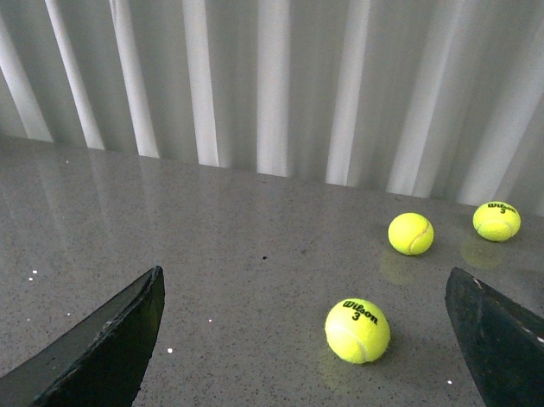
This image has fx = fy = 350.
Operator: Which is further into the scene, point (x=299, y=332) or point (x=199, y=147)?
Robot: point (x=199, y=147)
Operator: Estimate the distance between the camera and point (x=423, y=270).
Robot: 50.9 centimetres
Operator: how far away is point (x=529, y=236) from point (x=368, y=38)
Robot: 44.6 centimetres
Operator: So how far away from us is point (x=529, y=236) in this picture?
Robot: 60.1 centimetres
